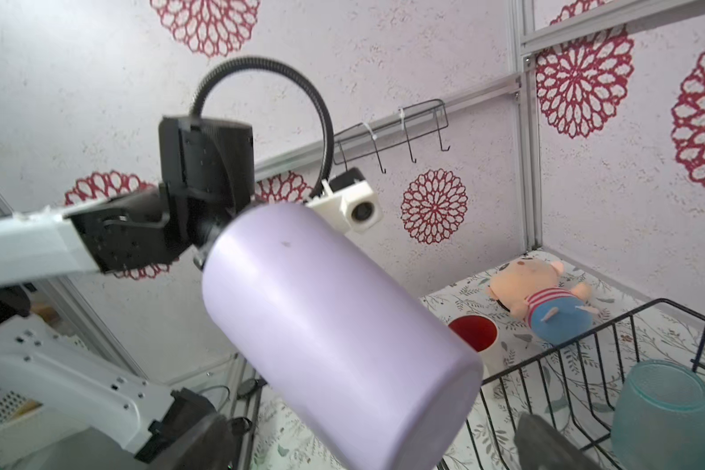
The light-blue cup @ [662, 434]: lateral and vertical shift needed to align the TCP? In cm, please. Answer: right: 26.2 centimeters; down: 16.6 centimeters
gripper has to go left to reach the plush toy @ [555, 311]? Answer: no
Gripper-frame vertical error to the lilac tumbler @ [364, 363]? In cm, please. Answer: up: 1.2 centimeters
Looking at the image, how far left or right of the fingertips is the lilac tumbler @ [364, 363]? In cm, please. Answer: left: 0.2 centimeters
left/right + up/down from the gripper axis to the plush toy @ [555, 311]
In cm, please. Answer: right: 27.5 centimeters; down: 17.9 centimeters
